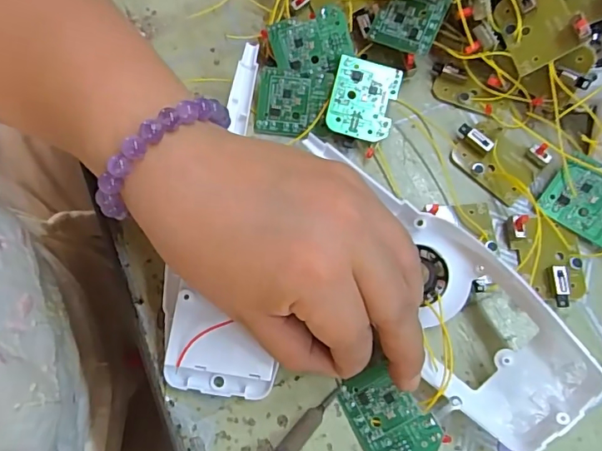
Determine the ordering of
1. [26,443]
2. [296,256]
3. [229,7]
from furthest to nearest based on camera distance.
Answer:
[229,7] → [26,443] → [296,256]

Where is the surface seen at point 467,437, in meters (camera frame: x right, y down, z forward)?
(0.075, 0.095, 0.209)

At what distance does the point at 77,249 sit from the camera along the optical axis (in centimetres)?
35.5

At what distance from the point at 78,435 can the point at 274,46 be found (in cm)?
26.1

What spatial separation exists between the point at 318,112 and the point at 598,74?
0.14 m

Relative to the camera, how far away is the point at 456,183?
24.9 cm

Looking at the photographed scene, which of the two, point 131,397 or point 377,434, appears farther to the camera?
point 131,397

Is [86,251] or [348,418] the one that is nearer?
[348,418]

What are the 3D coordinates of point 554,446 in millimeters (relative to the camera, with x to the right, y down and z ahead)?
(113, 99, 207)

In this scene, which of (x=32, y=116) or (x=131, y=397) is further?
(x=131, y=397)

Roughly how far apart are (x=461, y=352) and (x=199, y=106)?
0.525ft

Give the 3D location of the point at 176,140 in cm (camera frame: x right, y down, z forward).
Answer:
(-4.6, -3.1, 17.7)

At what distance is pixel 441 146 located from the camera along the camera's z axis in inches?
10.12

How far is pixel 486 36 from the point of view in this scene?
0.24 m

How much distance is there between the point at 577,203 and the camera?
23.5 centimetres

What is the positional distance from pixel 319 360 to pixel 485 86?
17.4 cm

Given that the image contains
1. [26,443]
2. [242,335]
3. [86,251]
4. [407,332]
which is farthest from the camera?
[86,251]

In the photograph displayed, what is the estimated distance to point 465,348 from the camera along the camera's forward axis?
0.22m

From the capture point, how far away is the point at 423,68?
27.0cm

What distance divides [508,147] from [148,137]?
183 mm

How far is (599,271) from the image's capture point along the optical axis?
0.23 meters

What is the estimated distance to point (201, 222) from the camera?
16.4 cm

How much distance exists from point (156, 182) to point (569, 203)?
0.646ft
